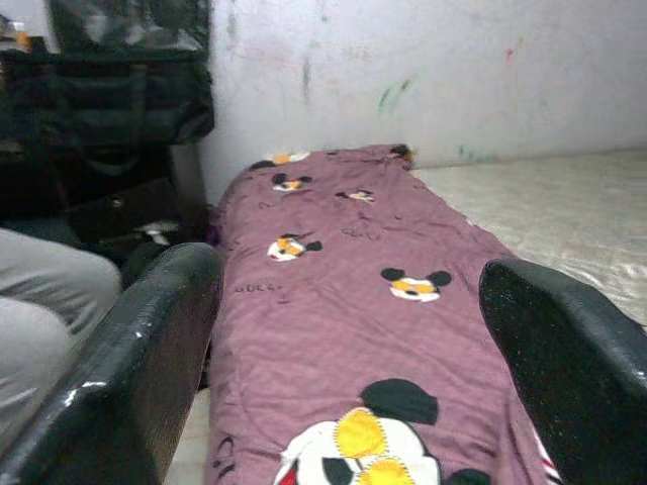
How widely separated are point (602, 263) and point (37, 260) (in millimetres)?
1132

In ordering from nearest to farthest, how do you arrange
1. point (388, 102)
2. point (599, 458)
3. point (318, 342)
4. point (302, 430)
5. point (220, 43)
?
point (599, 458)
point (302, 430)
point (318, 342)
point (220, 43)
point (388, 102)

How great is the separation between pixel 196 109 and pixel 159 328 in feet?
3.465

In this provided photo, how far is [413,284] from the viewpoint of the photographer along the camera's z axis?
804mm

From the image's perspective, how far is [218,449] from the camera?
50.6cm

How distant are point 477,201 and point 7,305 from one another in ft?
3.715

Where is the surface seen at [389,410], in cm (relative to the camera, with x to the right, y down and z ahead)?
(7.9, 21.5, 52.4)

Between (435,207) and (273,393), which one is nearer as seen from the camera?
(273,393)

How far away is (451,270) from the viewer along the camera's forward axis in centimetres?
83.9

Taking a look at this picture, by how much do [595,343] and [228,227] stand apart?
3.714 feet

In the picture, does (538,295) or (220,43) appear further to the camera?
(220,43)

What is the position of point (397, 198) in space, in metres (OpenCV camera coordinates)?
(0.206, -0.128, 1.210)

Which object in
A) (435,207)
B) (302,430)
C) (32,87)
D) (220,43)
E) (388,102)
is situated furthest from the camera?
(388,102)

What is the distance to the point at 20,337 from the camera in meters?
0.526

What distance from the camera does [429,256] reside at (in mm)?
902

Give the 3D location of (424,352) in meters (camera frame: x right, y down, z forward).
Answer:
(0.146, 0.167, 0.625)

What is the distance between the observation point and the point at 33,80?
0.902m

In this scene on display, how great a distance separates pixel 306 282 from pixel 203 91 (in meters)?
0.573

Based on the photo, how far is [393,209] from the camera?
3.712 ft

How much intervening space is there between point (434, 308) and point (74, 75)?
2.999ft

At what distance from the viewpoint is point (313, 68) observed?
135.8cm

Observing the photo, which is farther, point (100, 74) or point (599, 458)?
point (100, 74)

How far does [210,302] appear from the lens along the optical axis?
0.308 feet
